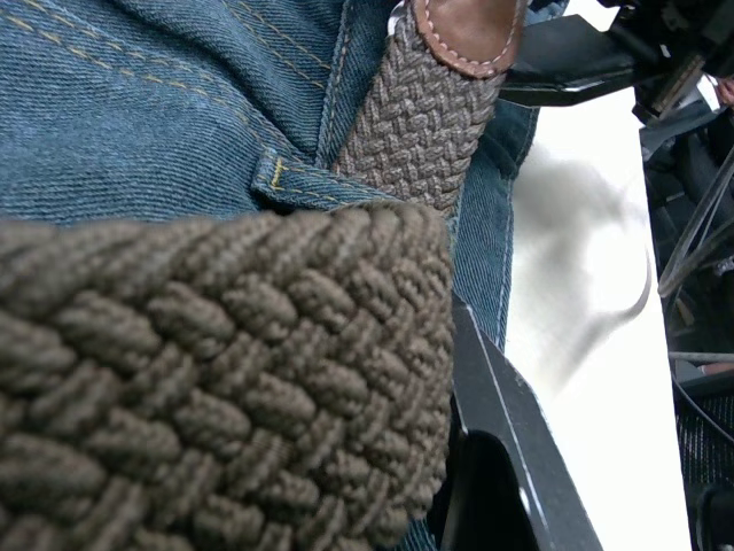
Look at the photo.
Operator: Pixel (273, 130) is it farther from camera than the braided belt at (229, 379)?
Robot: yes
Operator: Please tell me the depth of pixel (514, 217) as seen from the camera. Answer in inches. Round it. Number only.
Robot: 7
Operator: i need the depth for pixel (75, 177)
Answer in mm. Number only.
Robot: 80
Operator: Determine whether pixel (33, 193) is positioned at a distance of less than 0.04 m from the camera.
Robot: no
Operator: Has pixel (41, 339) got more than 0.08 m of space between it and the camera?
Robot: no
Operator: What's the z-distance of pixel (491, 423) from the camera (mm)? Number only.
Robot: 60
